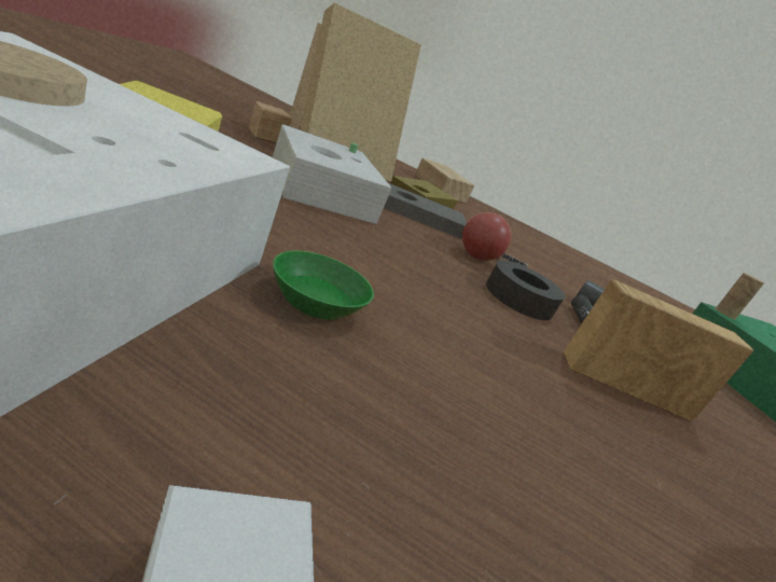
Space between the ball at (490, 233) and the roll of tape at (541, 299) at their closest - 2.0 centimetres
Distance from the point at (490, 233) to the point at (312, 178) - 15.5 centimetres
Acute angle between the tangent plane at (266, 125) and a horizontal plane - 90°
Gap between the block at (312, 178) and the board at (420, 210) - 1.7 centimetres
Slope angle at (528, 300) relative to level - 90°
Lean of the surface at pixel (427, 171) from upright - 0°
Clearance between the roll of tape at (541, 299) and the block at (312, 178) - 10.4 centimetres
